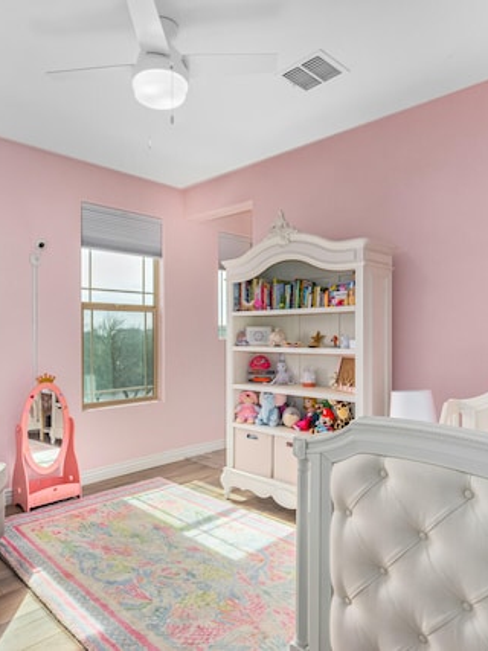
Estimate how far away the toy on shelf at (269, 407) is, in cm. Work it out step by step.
Opposite edges: (272, 392), (268, 426)
True size ~ 24.2 cm
Apparent size = sqrt((272 - 268)**2 + (426 - 392)**2) = 34 px
Focal length ~ 460 px
Depth = focal length * true size / apparent size = 460 * 24.2 / 34 = 327.4 cm
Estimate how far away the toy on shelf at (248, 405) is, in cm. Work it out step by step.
Opposite edges: (246, 390), (246, 423)
True size ~ 24.8 cm
Apparent size = 423 - 390 = 33 px
Depth = focal length * true size / apparent size = 460 * 24.8 / 33 = 345.7 cm
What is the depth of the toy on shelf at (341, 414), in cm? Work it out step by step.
Opposite edges: (341, 400), (341, 428)
True size ~ 18.0 cm
Apparent size = 428 - 400 = 28 px
Depth = focal length * true size / apparent size = 460 * 18.0 / 28 = 295.7 cm
